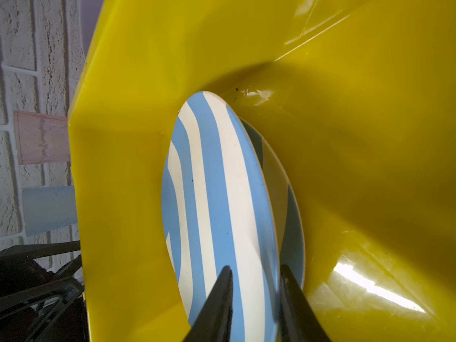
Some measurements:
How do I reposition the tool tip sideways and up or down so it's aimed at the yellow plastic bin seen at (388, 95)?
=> Right by 6.9 centimetres / up by 7.4 centimetres.
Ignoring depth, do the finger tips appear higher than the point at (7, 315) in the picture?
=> Yes.
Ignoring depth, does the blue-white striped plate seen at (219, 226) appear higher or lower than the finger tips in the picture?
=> Higher.
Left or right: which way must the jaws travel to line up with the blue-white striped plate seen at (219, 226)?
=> Left.
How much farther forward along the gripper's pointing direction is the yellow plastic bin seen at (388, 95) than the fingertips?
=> ~3.9 centimetres.
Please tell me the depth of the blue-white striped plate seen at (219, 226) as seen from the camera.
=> ~13.6 centimetres.
